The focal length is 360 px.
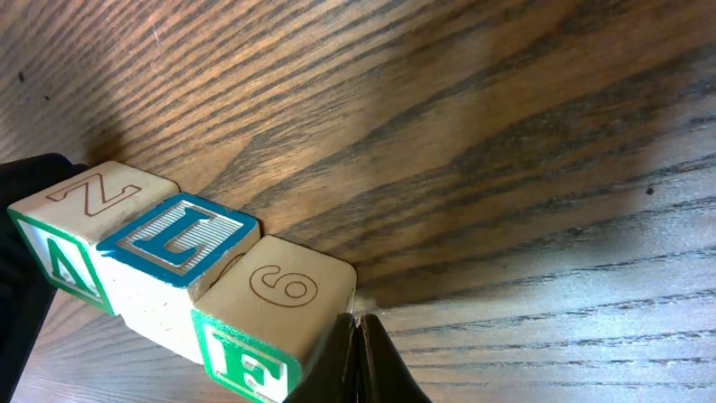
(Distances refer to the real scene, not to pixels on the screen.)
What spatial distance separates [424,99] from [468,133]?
0.42 inches

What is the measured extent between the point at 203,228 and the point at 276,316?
33 millimetres

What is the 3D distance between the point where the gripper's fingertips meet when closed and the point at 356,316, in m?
0.014

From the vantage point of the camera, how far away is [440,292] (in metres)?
0.092

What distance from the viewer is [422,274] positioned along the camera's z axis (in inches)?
3.59

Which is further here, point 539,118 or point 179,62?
point 179,62

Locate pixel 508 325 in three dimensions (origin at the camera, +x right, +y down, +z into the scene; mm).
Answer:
(38, 31, 88)

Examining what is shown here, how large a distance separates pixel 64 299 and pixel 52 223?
148 mm

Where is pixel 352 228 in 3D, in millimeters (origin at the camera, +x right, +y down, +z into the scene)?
(-1, 7, 92)

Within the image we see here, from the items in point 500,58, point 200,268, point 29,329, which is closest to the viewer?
point 500,58

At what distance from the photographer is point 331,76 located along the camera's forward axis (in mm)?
74

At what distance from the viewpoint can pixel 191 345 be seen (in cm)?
9.3

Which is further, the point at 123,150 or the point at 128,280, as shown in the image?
the point at 123,150

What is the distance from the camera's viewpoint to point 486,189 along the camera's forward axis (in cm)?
7.3

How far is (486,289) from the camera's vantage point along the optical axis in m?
0.086

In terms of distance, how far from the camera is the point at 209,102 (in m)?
0.090

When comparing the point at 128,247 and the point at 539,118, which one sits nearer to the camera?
the point at 539,118

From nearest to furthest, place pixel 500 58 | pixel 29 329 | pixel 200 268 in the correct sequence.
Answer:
pixel 500 58 → pixel 200 268 → pixel 29 329

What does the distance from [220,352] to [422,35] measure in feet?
0.269

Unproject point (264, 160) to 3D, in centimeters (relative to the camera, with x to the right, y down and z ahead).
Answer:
(-2.3, -1.0, 9.2)

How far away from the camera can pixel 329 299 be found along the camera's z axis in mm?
88

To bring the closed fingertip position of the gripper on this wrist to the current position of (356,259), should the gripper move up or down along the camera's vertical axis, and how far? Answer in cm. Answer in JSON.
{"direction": "up", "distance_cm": 1.9}

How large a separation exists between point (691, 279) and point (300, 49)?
87mm

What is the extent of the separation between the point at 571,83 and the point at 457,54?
1.9 centimetres

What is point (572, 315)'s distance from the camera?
0.080 meters

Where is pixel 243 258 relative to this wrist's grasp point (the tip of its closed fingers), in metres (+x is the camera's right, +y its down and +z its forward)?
(-0.029, -0.019, 0.001)

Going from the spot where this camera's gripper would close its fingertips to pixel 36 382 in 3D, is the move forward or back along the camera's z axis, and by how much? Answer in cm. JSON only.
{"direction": "forward", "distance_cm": 24.8}
